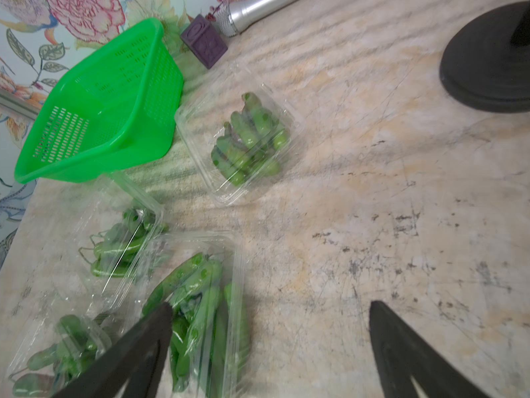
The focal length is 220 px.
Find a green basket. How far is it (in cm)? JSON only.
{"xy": [103, 126], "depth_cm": 55.8}
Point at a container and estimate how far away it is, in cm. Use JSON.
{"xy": [258, 157], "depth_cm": 28.7}
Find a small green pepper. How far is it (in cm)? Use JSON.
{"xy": [32, 385], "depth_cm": 27.7}
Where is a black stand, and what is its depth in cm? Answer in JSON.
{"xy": [519, 59], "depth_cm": 21.1}
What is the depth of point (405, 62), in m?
0.278
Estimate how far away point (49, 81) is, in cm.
59.7
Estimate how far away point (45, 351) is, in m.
0.294
